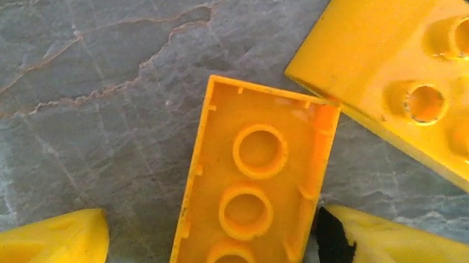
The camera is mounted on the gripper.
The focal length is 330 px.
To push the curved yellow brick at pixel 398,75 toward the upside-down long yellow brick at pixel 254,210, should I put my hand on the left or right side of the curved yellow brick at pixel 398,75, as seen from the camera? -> right
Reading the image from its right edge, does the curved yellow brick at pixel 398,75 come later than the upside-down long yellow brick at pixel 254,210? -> no
